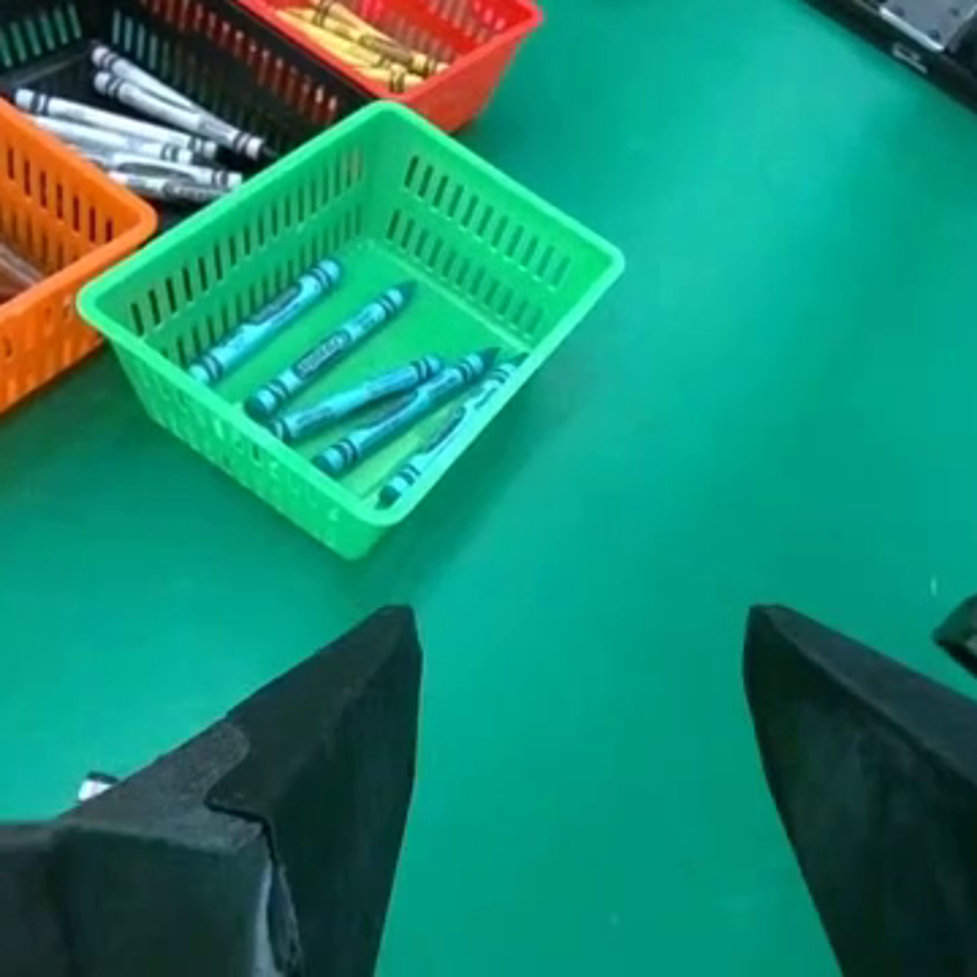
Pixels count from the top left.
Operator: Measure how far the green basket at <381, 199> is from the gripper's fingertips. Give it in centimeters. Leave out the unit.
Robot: 28.9
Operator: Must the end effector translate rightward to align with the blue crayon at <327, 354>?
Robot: No
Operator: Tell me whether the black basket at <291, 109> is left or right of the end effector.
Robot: left
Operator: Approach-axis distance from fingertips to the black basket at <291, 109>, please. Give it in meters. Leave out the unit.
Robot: 0.294
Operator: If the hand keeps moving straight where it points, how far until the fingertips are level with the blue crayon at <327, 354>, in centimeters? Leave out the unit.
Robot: 22.6
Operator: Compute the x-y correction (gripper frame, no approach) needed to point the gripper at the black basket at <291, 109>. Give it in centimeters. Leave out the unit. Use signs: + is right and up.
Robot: [-9.7, 8.2]
